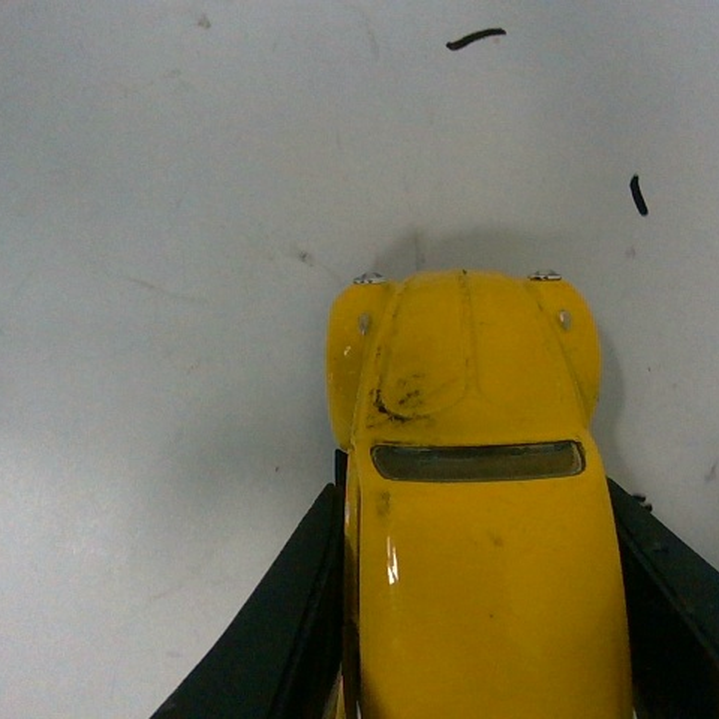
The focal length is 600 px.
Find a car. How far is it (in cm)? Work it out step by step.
Position in the image: (484, 598)
Edges: (344, 500), (606, 492)
Size in pixels = √((606 - 344)² + (500 - 492)²) = 262 px
Actual size ≈ 3.6 cm
Depth = focal length · actual size / size in pixels = 600 · 3.6 / 262 = 8.2 cm
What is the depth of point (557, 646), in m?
0.072
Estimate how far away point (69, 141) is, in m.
0.127
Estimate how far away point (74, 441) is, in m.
0.114
